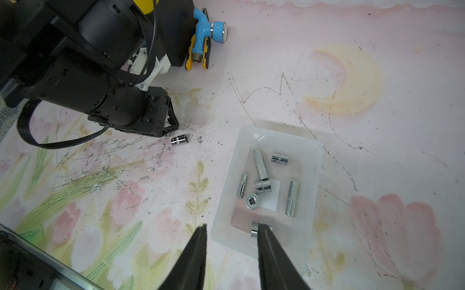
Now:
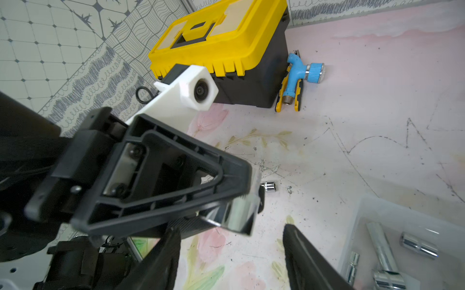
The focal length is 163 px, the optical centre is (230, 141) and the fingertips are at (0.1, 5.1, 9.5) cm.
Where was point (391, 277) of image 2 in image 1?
[264, 182]
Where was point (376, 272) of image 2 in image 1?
[256, 182]
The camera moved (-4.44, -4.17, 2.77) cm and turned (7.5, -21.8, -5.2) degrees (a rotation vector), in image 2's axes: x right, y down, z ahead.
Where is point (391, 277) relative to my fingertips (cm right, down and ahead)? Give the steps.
Match in image 1: (264, 182)
Lens distortion: small
Corrected for the turn = (264, 182) rotated by (-7.5, 21.8, 5.2) degrees = (336, 222)
Disparity in x = 336 − 391 = -55 px
Pixels from centre = 336 − 230 = 106 px
Depth = (focal length × move right − pixels from centre × move ahead) ÷ disparity = (163 × (-4.44) − 106 × 2.77) ÷ (-55) = (-723.72 − 293.62) ÷ (-55) = -1017.34 ÷ (-55) = 18.5 cm
Right of the camera ≈ 18.4 cm
Down from the camera ≈ 14.5 cm
Offset = (right, down, depth) − fingertips = (18.4, 14.5, 18.5) − (0.1, 5.1, 9.5) = (18.3, 9.4, 9.0) cm
If I closed now, would that point be between the fingertips? no
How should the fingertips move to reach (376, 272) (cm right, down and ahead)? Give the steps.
Match in image 1: (256, 182)
Lens distortion: small, but non-square pixels can throw off triangulation
Depth ≈ 19.4 cm
Right of the camera ≈ 17.5 cm
Down from the camera ≈ 14.6 cm
Offset = (right, down, depth) − fingertips = (17.5, 14.6, 19.4) − (0.1, 5.1, 9.5) = (17.4, 9.5, 9.9) cm
If I closed now, would that point be between the fingertips? no
